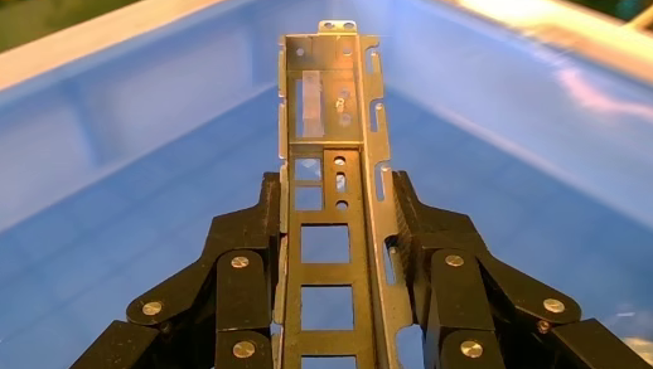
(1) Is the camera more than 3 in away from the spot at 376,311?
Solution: Yes.
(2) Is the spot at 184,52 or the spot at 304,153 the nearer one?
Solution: The spot at 304,153.
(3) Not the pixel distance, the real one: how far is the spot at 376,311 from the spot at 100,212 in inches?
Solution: 6.6 in.
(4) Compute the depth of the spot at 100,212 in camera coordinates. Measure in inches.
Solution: 10.1 in.
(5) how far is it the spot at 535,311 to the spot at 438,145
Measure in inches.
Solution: 8.1 in.
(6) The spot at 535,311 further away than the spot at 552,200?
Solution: No.
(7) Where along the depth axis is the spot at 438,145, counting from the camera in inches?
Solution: 12.0 in.
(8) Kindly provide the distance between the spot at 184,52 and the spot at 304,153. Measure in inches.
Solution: 5.3 in.
